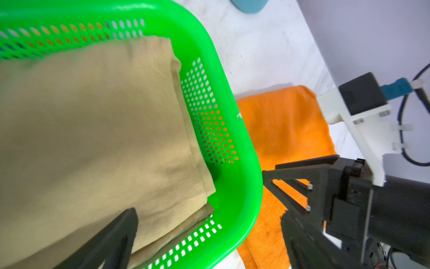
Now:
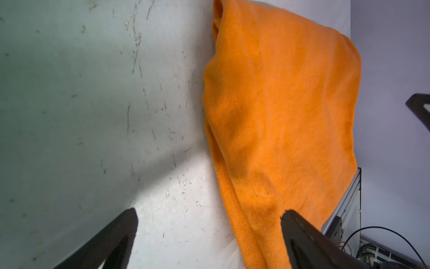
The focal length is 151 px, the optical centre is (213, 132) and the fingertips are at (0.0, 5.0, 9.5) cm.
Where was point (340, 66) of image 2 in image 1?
[302, 110]
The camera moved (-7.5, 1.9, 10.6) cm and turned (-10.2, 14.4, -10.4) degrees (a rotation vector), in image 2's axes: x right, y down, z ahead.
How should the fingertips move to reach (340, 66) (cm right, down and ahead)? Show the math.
In image 1: (302, 110)
Lens distortion: small
Without the rotation = (302, 110) rotated by (10.2, -14.4, 10.4) degrees = (263, 98)
Disparity in x = 263 - 340 = -77 px
Pixels from centre = 263 - 213 = 50 px
Depth = (focal length × move right - pixels from centre × move ahead) / disparity = (151 × (-7.5) - 50 × 10.6) / (-77) = (-1132.5 - 530) / (-77) = -1662.5 / (-77) = 21.6 cm
Right of the camera ≈ 18.4 cm
Down from the camera ≈ -9.0 cm
Offset = (right, down, depth) - fingertips = (18.4, -9.0, 21.6) - (0.0, 5.0, 9.5) = (18.4, -14.0, 12.1) cm
Is that point where the fingertips would close? no
